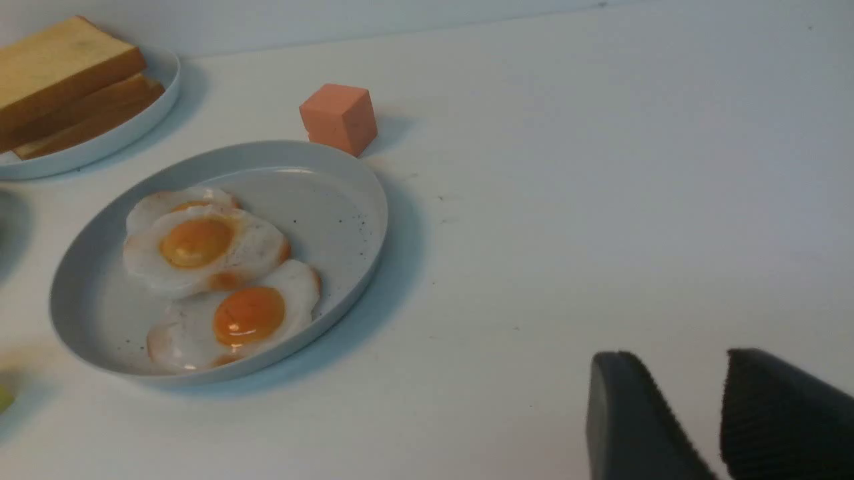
(1) which way should the plate at column 297, row 182 move sideways to be horizontally centered in the image? one word please.
Solution: Right.
(2) To get the fried egg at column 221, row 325 to the horizontal middle of the wrist-camera image, which way does it need to be moved sideways?
Solution: Right.
(3) Relative to the photo, should the fried egg be pushed down or up so it arrives at the orange cube at column 336, row 111?
Solution: Up.
